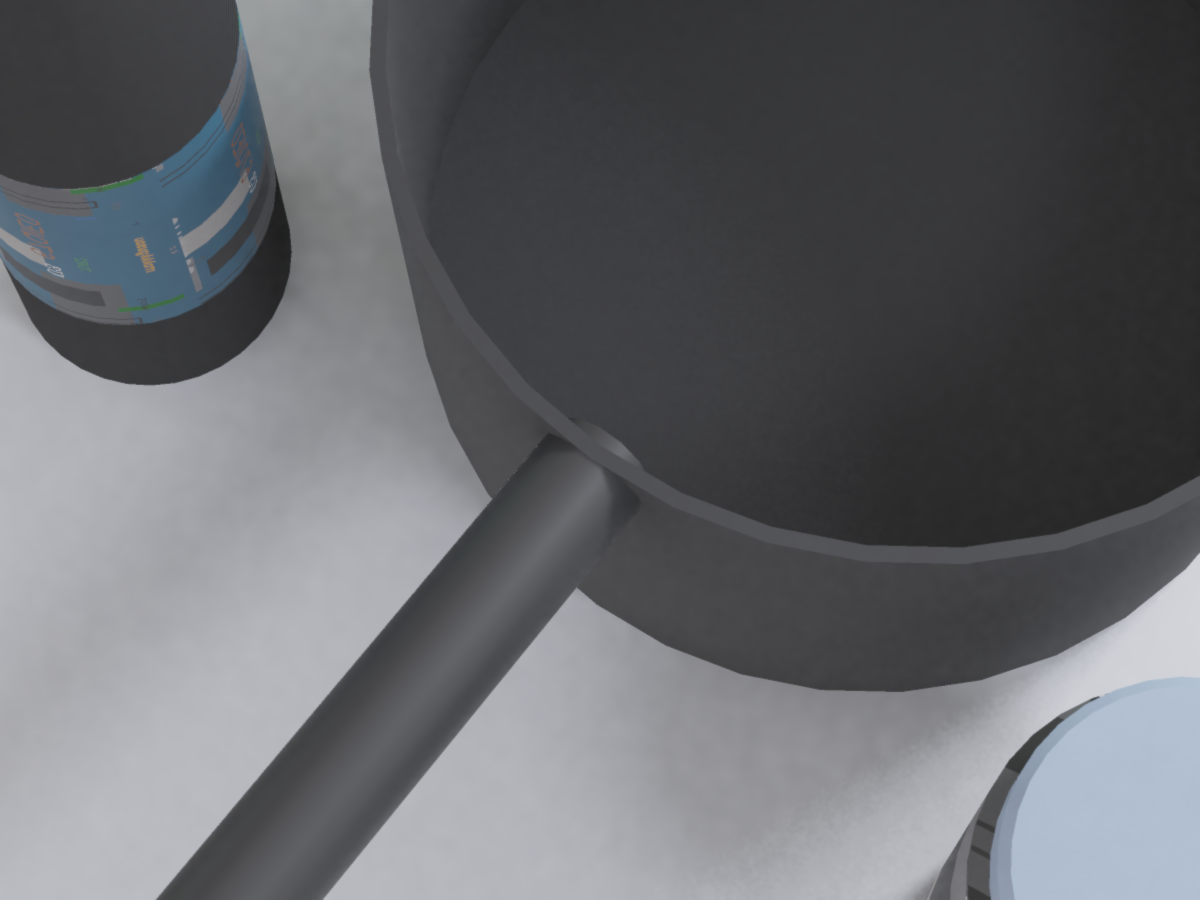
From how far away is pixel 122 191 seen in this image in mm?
604

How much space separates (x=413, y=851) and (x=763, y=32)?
19.6 centimetres

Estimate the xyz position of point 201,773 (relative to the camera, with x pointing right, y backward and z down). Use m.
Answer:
(-0.083, -0.684, 0.067)

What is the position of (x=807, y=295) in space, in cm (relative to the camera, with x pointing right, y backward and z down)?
(4.5, -71.1, -3.3)

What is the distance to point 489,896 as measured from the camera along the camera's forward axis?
677mm

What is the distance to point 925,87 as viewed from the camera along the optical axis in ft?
2.380

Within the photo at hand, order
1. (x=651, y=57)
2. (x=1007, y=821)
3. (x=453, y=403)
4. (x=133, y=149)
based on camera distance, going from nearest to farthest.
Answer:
(x=1007, y=821) → (x=133, y=149) → (x=453, y=403) → (x=651, y=57)

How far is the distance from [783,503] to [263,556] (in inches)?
4.35

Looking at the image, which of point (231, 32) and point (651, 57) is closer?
point (231, 32)

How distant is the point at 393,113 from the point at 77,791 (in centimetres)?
16.5

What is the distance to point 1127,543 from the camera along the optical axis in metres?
0.596

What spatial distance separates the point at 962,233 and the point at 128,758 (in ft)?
0.690

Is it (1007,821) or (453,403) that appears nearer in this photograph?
(1007,821)

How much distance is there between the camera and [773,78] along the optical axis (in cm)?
72.6

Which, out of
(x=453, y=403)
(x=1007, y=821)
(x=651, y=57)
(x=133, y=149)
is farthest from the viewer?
(x=651, y=57)

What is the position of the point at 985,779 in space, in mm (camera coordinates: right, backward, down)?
(80, -685, 68)

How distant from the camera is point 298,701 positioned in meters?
0.689

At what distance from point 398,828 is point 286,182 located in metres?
0.145

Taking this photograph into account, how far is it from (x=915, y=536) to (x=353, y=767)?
181mm

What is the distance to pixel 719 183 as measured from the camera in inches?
28.30

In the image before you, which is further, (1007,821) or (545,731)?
(545,731)

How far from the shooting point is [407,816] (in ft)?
2.237

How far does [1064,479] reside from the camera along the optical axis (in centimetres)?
70.0
